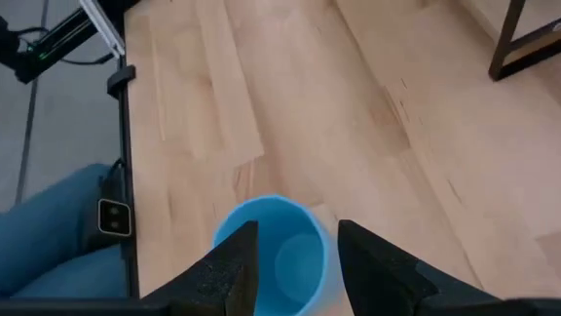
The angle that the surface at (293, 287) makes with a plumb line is 79 deg.
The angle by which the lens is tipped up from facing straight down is 33 deg.
